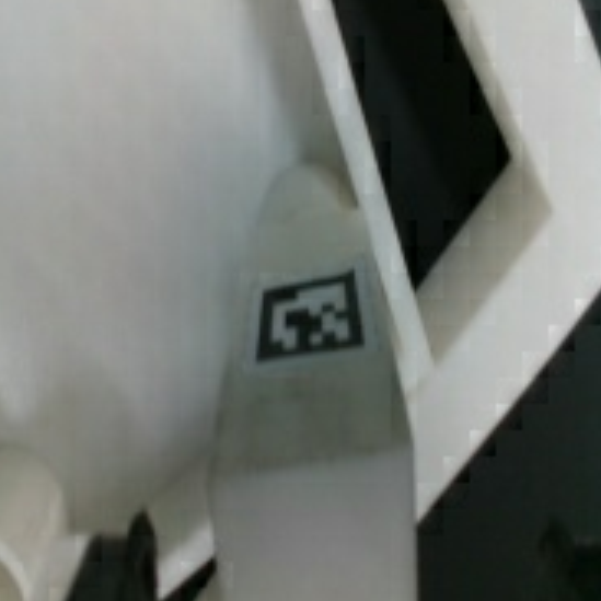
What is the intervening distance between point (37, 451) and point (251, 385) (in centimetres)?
11.6

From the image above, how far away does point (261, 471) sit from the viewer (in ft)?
0.254

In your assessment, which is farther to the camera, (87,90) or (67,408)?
(67,408)

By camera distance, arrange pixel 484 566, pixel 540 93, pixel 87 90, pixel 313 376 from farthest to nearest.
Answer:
pixel 484 566, pixel 87 90, pixel 540 93, pixel 313 376

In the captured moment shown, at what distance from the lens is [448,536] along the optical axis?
191 mm

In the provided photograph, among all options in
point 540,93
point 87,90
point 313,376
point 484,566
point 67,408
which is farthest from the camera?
point 484,566

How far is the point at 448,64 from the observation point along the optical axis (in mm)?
148

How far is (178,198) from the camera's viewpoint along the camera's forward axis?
0.156 metres

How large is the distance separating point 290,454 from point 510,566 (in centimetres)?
14.8

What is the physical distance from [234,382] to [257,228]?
65 mm

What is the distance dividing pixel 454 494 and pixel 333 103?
9.8cm

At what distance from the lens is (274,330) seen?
0.103m

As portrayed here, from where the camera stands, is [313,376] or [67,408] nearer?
[313,376]

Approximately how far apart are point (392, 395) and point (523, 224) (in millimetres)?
73

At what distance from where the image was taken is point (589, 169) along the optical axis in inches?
5.07

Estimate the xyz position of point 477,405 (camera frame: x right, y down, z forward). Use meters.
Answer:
(0.050, 0.017, 0.144)

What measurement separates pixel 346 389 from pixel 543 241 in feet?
0.243

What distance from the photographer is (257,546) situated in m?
0.080

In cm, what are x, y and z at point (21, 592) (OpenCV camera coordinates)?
(-8.8, 5.2, 16.8)

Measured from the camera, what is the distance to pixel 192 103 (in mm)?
150

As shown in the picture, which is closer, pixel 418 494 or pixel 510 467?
pixel 418 494

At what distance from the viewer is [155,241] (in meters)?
0.159

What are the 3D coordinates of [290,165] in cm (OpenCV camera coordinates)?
(-0.3, -2.3, 15.4)
